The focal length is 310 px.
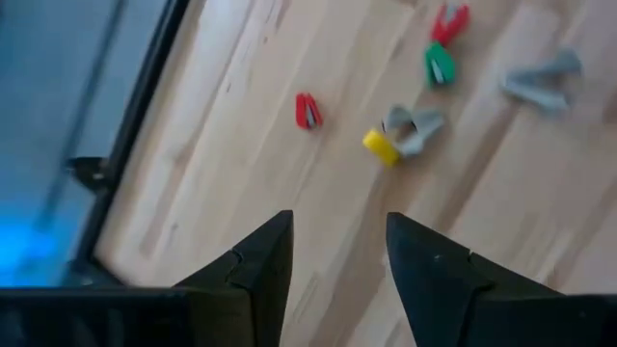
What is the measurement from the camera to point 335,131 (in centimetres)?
34.4

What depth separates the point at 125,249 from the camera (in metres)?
0.444

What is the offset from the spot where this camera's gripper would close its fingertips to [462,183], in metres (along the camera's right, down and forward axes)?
(0.136, -0.012, 0.190)

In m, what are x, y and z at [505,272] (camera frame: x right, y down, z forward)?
(0.041, 0.020, 0.065)

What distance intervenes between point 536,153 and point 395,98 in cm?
13.7

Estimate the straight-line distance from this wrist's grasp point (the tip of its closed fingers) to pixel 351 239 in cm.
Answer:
23.4

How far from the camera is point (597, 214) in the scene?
263 millimetres

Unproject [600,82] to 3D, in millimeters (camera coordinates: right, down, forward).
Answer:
(246, -80, 263)

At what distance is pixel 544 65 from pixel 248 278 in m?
0.331

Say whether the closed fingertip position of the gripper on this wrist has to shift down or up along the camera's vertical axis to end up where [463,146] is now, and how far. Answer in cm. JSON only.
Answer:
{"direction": "up", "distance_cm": 4.7}

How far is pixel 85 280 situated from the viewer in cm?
45.1

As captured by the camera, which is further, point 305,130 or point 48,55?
point 48,55

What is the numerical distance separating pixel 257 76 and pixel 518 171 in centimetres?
29.4

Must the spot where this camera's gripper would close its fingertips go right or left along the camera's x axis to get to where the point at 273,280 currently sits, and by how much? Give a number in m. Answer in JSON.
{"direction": "left", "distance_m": 0.019}

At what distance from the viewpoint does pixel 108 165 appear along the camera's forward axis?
0.437 meters

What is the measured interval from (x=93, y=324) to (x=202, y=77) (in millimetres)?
412

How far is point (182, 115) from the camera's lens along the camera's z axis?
1.356 feet

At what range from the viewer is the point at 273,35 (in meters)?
0.370

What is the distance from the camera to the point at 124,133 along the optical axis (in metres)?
0.428

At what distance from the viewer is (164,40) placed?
1.342 ft

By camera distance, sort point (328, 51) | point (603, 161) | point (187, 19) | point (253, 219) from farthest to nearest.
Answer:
point (187, 19)
point (253, 219)
point (328, 51)
point (603, 161)

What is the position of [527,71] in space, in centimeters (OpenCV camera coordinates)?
(18.9, -9.1, 26.8)

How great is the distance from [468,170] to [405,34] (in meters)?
0.151

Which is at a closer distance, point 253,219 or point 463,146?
point 463,146

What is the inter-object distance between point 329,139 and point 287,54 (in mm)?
113

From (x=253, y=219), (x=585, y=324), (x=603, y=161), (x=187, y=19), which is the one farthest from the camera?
(x=187, y=19)

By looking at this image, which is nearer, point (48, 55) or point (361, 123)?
point (361, 123)
